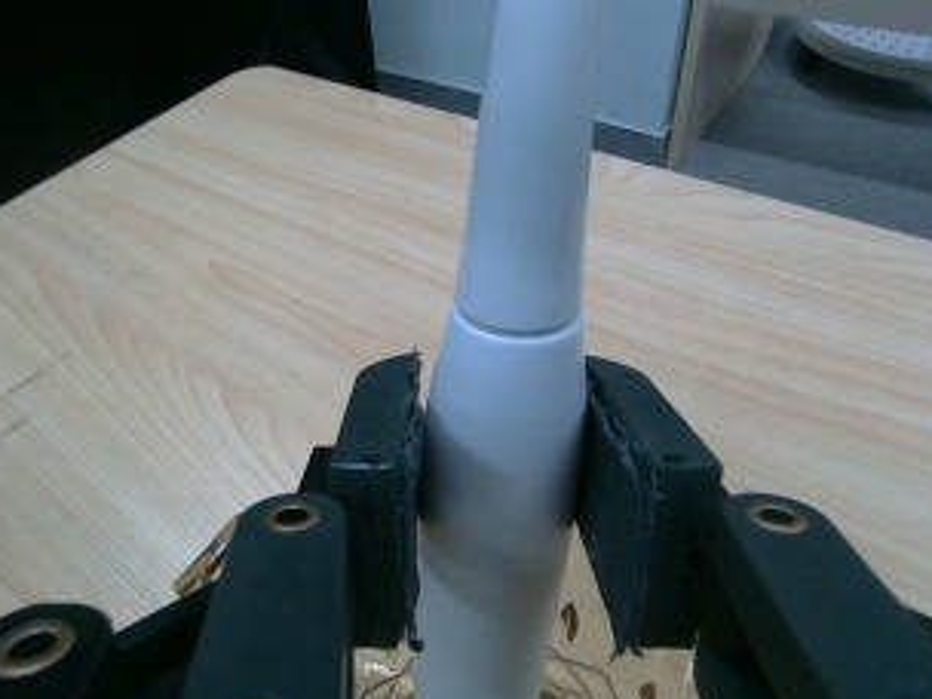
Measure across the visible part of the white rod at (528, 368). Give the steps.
Actual span: about 1.9 cm
Endpoints: (440, 363), (584, 372)
Span in the image = sqrt((584 - 440)^2 + (372 - 363)^2) = 144 px
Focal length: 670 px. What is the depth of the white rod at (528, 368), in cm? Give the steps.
Distance = focal length * actual span / span in the image = 670 * 1.9 / 144 = 8.8 cm
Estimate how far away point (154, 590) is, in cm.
22.1
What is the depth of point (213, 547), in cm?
22.9
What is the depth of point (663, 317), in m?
0.287
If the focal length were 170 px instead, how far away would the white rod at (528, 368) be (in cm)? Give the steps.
Distance = focal length * actual span / span in the image = 170 * 1.9 / 144 = 2.2 cm
